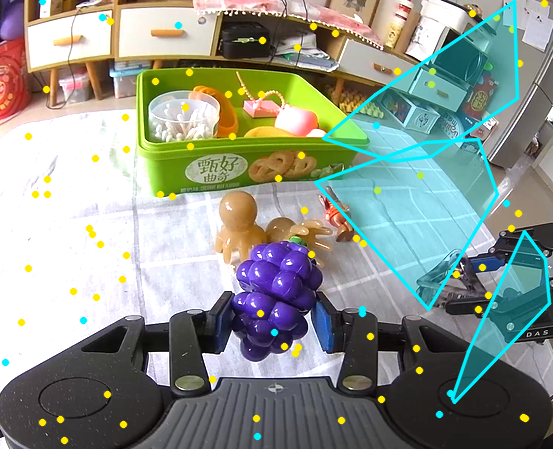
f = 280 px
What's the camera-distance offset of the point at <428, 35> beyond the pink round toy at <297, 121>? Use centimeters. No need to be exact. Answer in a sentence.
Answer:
Along the viewing axis, the point at <428, 35> lies beyond the pink round toy at <297, 121> by 75 centimeters.
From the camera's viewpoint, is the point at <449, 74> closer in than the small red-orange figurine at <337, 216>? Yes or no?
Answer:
no
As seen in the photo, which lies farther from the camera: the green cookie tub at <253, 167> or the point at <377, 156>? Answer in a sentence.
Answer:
Of the two, the green cookie tub at <253, 167> and the point at <377, 156>, the farther is the point at <377, 156>.
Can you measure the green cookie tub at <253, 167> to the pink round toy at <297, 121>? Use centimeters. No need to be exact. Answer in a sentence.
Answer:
Measured point to point, the green cookie tub at <253, 167> and the pink round toy at <297, 121> are 11 centimeters apart.
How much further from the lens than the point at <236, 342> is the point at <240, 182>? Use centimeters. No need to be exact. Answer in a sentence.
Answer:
Relative to the point at <236, 342>, the point at <240, 182> is further back by 10 centimeters.
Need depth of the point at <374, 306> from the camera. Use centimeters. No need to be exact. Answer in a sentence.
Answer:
Along the camera's viewing axis, the point at <374, 306> is 24 centimeters out.
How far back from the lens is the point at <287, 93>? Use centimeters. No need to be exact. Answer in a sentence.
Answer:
The distance from the camera to the point at <287, 93> is 44 centimeters.
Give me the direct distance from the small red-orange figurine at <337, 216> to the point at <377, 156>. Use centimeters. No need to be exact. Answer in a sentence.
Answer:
In the real scene, the small red-orange figurine at <337, 216> and the point at <377, 156> are separated by 21 centimeters, point to point.
